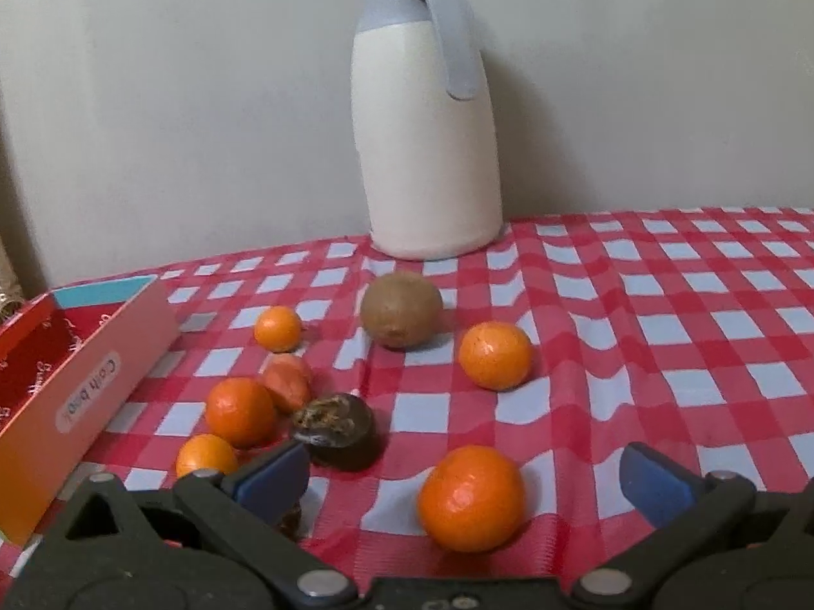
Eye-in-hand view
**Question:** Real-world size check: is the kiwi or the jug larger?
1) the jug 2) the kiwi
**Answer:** 1

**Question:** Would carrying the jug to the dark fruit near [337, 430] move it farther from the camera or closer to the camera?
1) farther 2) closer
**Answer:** 2

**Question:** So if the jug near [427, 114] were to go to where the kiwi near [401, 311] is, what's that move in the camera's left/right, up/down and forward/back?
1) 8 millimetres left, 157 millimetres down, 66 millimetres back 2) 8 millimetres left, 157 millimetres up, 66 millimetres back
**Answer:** 1

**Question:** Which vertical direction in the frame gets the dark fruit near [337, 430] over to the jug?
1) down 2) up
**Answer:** 2

